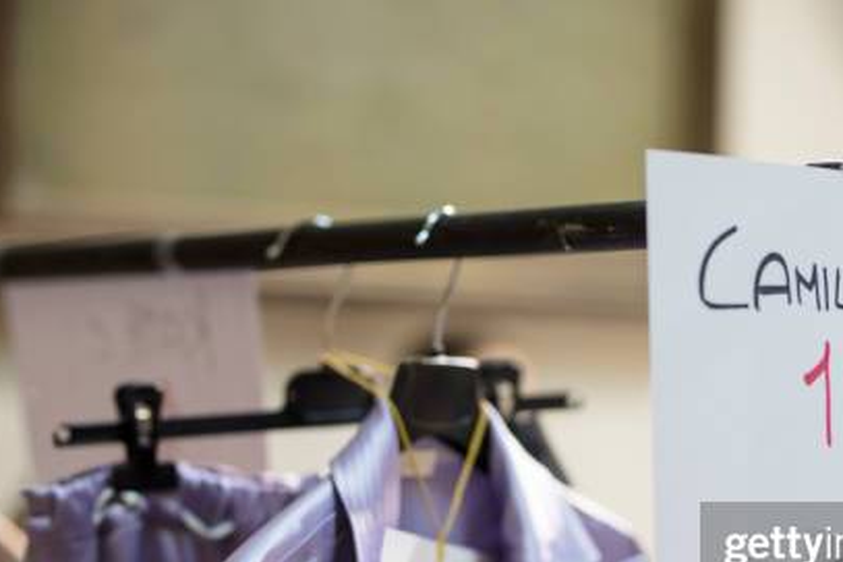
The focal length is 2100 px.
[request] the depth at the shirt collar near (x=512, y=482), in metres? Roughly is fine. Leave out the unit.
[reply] 1.3
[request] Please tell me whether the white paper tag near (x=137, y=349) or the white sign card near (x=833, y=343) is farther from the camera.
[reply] white paper tag
